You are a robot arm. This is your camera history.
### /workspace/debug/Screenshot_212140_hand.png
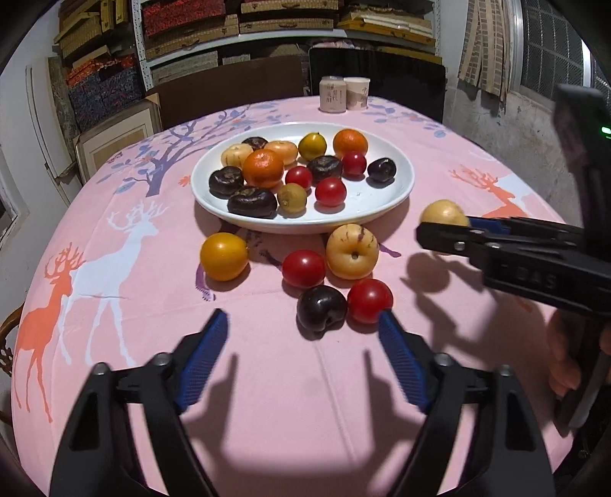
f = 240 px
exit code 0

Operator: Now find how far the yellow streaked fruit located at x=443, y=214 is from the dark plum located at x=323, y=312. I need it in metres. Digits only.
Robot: 0.104
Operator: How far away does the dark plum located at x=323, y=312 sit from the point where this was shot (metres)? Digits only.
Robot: 0.137
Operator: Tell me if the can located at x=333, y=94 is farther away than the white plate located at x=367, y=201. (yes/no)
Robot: yes
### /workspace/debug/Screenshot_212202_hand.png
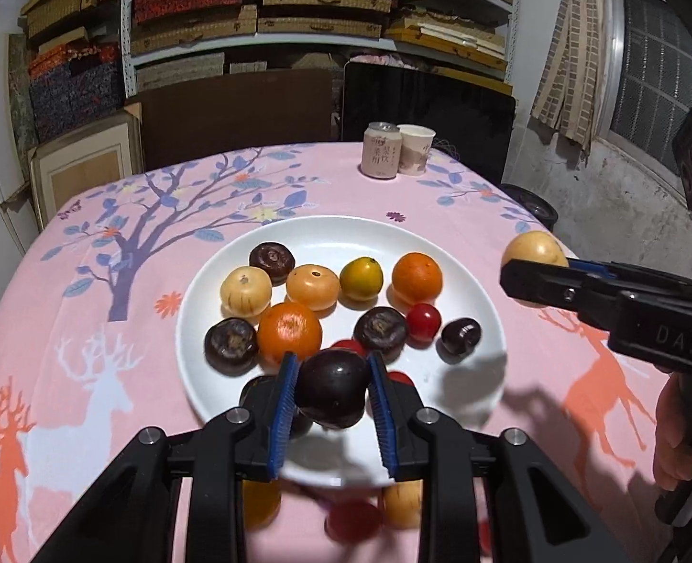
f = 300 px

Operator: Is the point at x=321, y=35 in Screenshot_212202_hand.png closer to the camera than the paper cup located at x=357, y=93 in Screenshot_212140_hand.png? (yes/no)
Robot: no
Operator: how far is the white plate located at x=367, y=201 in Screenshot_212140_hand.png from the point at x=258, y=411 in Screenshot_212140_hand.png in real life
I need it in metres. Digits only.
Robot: 0.208
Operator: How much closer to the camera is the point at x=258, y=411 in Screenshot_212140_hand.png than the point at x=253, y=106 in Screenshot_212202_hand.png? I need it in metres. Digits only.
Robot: 0.898
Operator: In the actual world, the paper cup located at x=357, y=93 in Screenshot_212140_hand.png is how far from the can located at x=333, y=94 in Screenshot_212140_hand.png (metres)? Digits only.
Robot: 0.068
